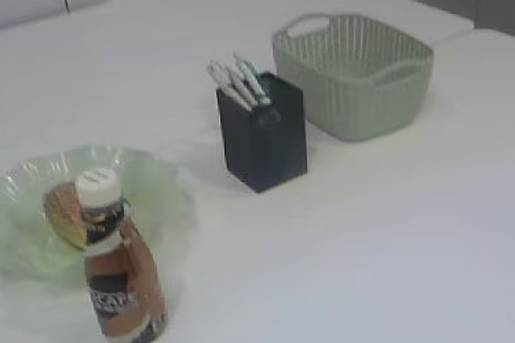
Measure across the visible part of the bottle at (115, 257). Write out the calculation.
Physical span ≈ 5.2 cm
Edges: (85, 265), (150, 249)
Span in the image = √((150 − 85)² + (265 − 249)²) = 67 px
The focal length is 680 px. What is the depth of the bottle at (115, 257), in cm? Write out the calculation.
Depth = focal length × physical span / span in the image = 680 × 5.2 / 67 = 52.8 cm
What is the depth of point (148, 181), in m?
0.742
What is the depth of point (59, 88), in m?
1.027
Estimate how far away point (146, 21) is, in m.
1.233
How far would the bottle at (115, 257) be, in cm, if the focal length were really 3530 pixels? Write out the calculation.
Depth = focal length × physical span / span in the image = 3530 × 5.2 / 67 = 274.0 cm
